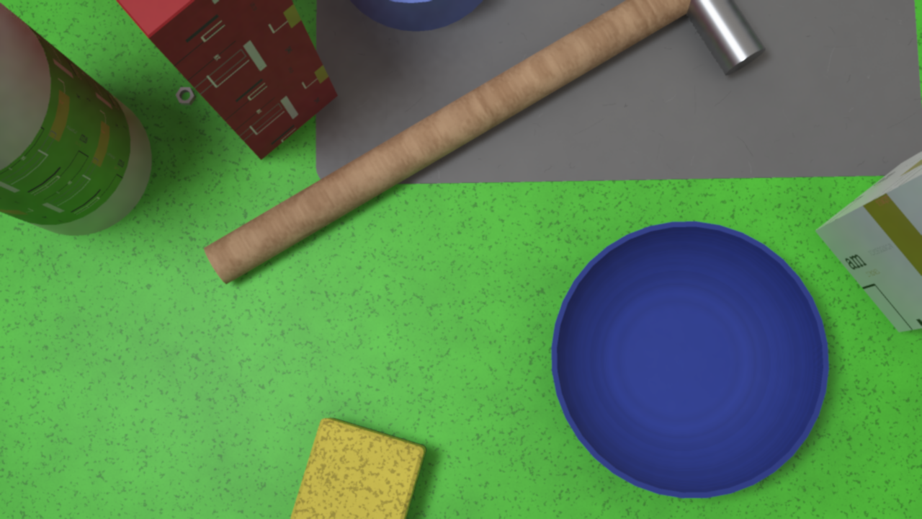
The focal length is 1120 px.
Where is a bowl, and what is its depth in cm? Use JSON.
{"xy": [689, 360], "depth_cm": 63.7}
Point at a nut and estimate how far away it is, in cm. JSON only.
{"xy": [181, 93], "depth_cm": 66.5}
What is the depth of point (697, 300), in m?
0.641
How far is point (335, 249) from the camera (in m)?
0.654
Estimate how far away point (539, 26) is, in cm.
66.7
